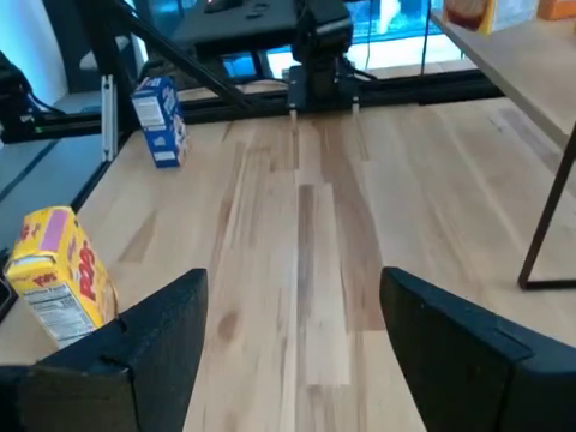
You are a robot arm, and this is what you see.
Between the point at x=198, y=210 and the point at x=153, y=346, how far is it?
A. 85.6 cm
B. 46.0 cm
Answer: B
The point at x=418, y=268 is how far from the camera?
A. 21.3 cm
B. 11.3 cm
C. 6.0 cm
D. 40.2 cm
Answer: D
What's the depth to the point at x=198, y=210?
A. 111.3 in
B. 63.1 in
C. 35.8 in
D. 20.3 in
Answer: D
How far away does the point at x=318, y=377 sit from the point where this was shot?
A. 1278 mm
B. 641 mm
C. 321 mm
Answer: C
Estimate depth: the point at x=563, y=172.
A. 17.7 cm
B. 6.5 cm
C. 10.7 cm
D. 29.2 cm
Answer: D
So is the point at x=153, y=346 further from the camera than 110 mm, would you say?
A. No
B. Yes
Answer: A
